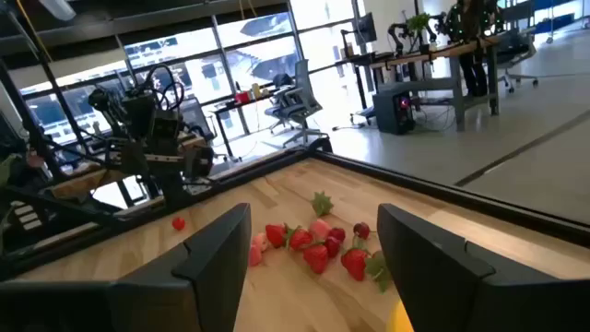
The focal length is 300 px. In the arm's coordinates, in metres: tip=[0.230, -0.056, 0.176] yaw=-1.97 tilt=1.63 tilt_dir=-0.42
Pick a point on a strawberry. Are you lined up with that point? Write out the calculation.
Strawberry: pixel (316, 252)
Spot straight below the gripper: below the picture
Gap right in the picture ≈ -0.025 m
Gap up in the picture ≈ 0.228 m
Picture right, in the arm's axes = (cos(yaw), sin(yaw)) = (cos(-1.97), sin(-1.97)) = (-0.389, -0.921)
Picture up, in the arm's axes = (-sin(yaw), cos(yaw)) = (0.921, -0.389)
Move = gap right × picture right + gap up × picture up = -0.025 × (-0.389, -0.921) + 0.228 × (0.921, -0.389) = (0.220, -0.066) m
Target = tip + move = (0.230, -0.056) + (0.220, -0.066) = (0.450, -0.122) m
Distance to move = √(0.220² + (-0.066)²) = 0.230 m
Lined up (within 0.02 m)? 0.230 ≥ 0.02, so no
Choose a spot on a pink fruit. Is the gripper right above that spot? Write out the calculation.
Pink fruit: pixel (320, 229)
Spot straight below the gripper: below the picture
Gap right in the picture ≈ -0.016 m
Gap up in the picture ≈ 0.290 m
Picture right, in the arm's axes = (cos(yaw), sin(yaw)) = (cos(-1.97), sin(-1.97)) = (-0.389, -0.921)
Picture up, in the arm's axes = (-sin(yaw), cos(yaw)) = (0.921, -0.389)
Move = gap right × picture right + gap up × picture up = -0.016 × (-0.389, -0.921) + 0.290 × (0.921, -0.389) = (0.273, -0.098) m
Target = tip + move = (0.230, -0.056) + (0.273, -0.098) = (0.503, -0.154) m
Distance to move = √(0.273² + (-0.098)²) = 0.290 m
Lined up (within 0.02 m)? 0.290 ≥ 0.02, so no
